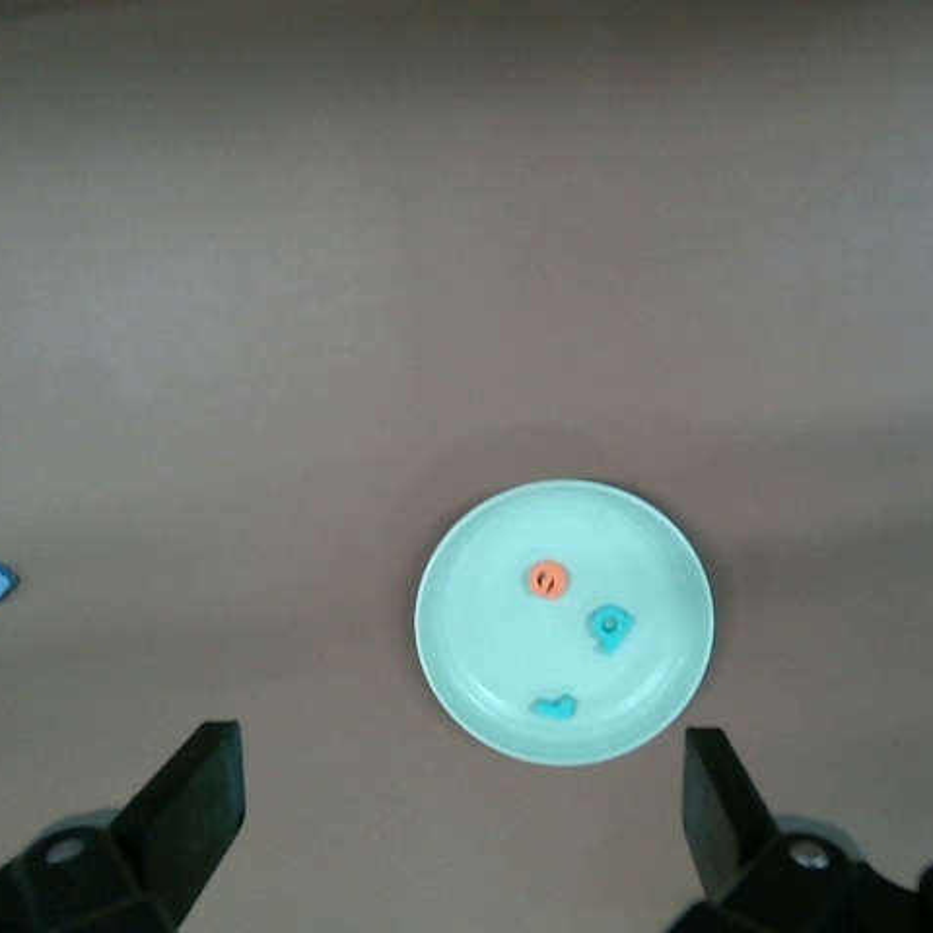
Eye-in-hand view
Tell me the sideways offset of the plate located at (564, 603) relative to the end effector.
0.045 m to the right

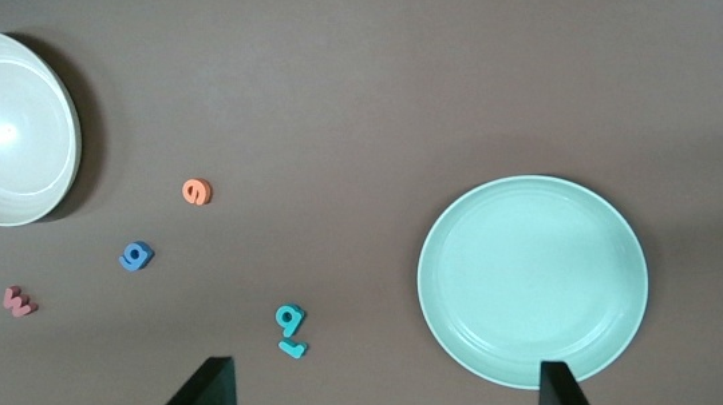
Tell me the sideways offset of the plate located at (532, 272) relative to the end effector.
0.110 m to the right

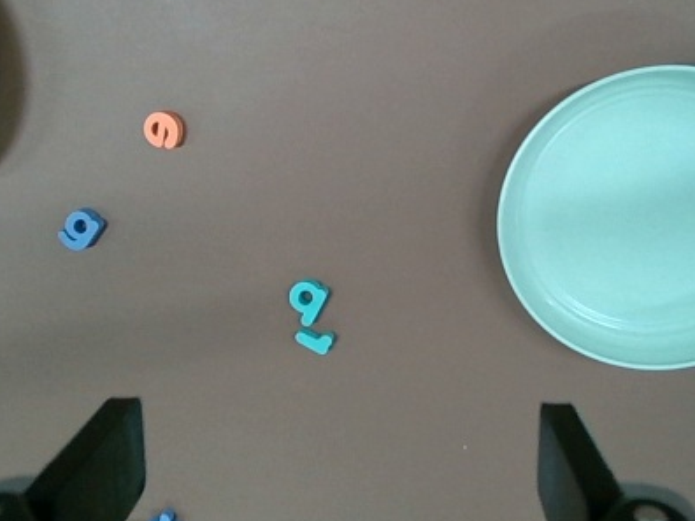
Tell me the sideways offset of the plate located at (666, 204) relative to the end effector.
0.189 m to the right

